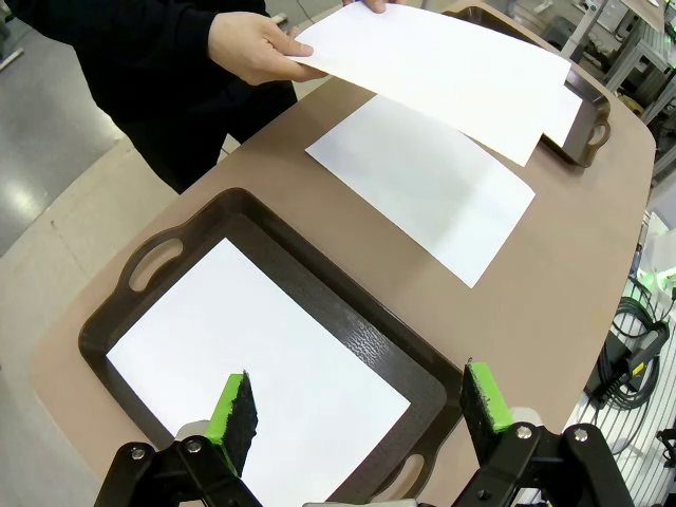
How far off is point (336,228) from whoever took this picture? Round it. 19in
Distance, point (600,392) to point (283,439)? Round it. 23in
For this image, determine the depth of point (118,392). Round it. 14in
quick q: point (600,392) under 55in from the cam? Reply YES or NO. YES
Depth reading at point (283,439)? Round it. 15in
